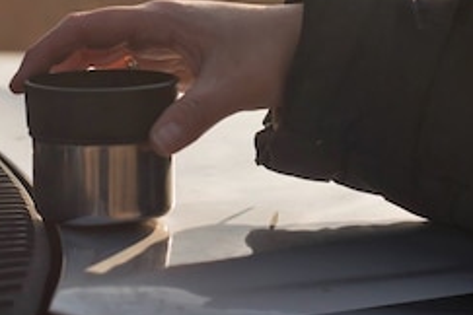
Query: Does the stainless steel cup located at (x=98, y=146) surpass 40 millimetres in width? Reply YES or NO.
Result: YES
